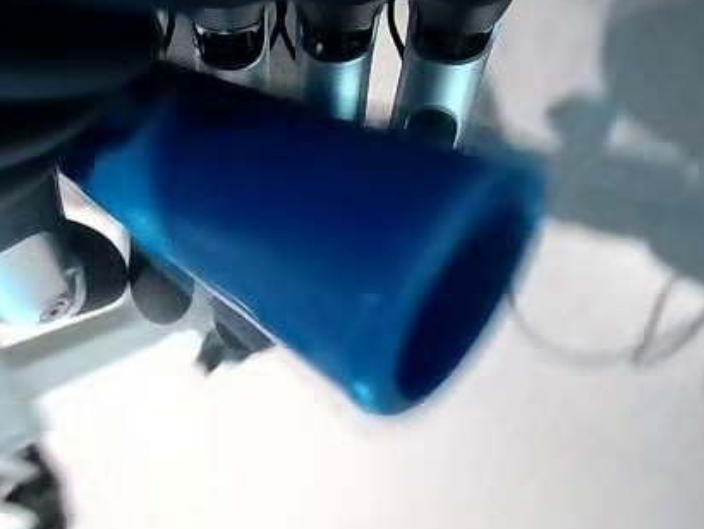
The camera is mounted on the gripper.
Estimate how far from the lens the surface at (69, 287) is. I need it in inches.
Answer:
3.9
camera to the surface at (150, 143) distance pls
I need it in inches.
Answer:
3.5
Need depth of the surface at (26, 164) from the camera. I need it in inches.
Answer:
2.7
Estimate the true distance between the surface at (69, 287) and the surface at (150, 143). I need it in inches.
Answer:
1.3
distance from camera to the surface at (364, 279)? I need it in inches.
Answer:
2.7
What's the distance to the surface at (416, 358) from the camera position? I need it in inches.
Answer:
3.2
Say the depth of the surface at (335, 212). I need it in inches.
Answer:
2.9
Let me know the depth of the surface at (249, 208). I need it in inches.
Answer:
3.1
